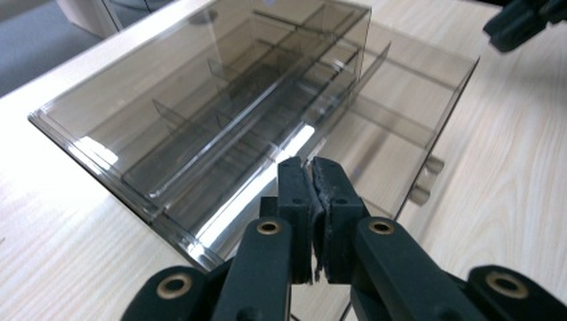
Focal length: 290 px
What depth does the camera see the casing at pixel (201, 100) at?
a: 666 mm
b: 447 mm
c: 300 mm
c
Is the camera more than 200 mm away from the drawer at pixel (413, 114)?
a: No
b: Yes
b
Do you think the spot at pixel (138, 269) or the spot at pixel (232, 187) is closer to the camera?
a: the spot at pixel (232, 187)
b: the spot at pixel (138, 269)
b
What's the camera's distance to the spot at pixel (206, 234)?
a: 526 mm
b: 50 mm
c: 240 mm
d: 110 mm
c
The spot at pixel (170, 96) is how far from the camera?
a: 270 mm
b: 454 mm
a
Give me the difference in range between the spot at pixel (241, 15) and the spot at pixel (369, 284), the first being farther.
a: 471 mm
b: 954 mm
c: 232 mm
c
What is the depth value of the spot at pixel (125, 264)?
a: 229 mm
b: 153 mm
a
